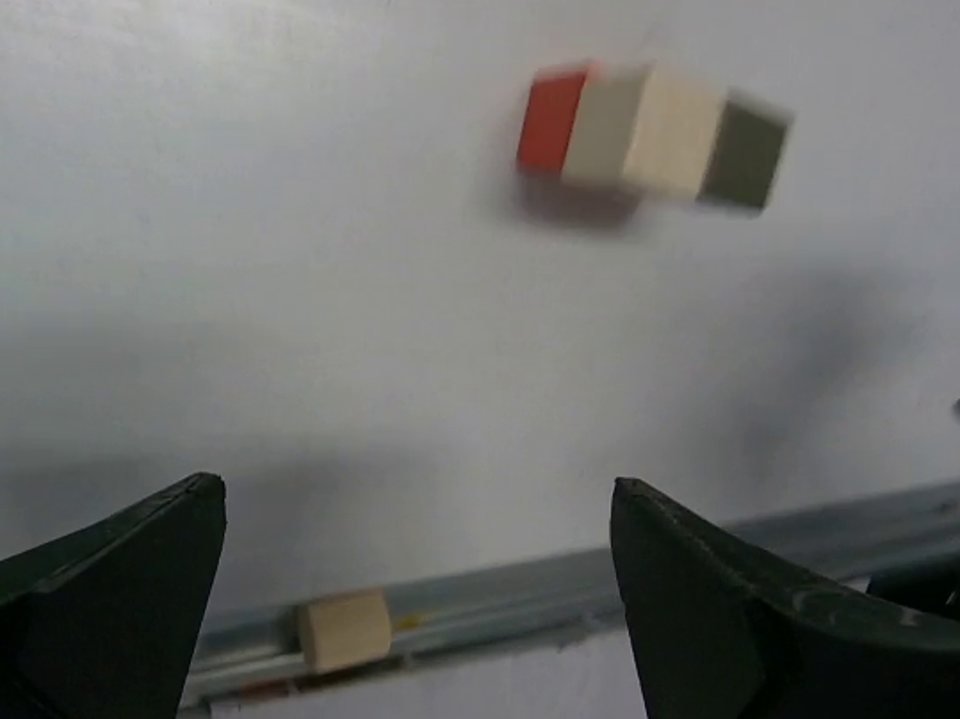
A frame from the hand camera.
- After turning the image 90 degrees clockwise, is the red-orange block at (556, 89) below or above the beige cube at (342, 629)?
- below
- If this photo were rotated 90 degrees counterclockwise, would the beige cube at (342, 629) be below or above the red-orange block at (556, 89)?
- below
